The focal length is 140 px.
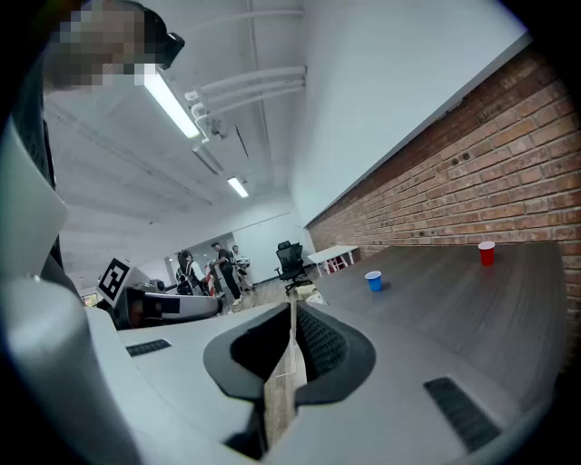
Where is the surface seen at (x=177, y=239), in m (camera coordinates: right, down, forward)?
(-4.732, 0.280, 4.694)

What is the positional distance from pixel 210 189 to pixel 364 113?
181.38 inches

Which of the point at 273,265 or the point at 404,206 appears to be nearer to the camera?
the point at 404,206

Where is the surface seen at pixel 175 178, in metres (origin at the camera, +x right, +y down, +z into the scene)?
(-3.006, -1.383, 2.780)

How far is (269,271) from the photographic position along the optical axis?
16.037ft

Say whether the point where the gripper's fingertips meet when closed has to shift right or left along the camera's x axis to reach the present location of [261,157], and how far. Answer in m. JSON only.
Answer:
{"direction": "left", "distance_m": 0.794}

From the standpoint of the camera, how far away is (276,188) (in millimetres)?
5097

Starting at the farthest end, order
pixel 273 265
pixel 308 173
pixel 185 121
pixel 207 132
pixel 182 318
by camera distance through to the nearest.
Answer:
pixel 273 265 → pixel 308 173 → pixel 207 132 → pixel 185 121 → pixel 182 318

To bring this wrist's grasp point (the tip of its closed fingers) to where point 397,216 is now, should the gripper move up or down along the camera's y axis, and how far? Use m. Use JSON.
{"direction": "up", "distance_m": 0.185}

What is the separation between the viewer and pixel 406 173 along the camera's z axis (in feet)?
2.516

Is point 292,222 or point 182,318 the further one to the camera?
point 292,222

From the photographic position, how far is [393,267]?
0.720 meters

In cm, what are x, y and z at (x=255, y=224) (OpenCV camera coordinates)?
(-138.7, -28.3, 498.7)

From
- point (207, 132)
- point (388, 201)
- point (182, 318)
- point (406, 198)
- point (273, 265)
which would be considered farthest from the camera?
point (273, 265)

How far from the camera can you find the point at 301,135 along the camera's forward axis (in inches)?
79.17

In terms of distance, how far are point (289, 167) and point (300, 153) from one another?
138.8cm

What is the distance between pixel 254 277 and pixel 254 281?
0.449 feet

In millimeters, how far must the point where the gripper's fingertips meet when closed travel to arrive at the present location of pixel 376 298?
596

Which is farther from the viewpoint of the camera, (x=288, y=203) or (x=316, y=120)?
(x=288, y=203)

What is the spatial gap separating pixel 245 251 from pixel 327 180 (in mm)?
4095

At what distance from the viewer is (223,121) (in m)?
1.843

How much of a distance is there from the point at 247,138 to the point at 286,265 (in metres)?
3.099

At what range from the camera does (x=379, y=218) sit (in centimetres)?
122.1

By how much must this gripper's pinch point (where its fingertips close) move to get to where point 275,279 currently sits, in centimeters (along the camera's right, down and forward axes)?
(-64.0, 166.3, 478.8)

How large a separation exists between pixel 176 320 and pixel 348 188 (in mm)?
1595

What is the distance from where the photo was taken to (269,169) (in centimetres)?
390.1

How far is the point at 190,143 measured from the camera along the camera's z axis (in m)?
2.014
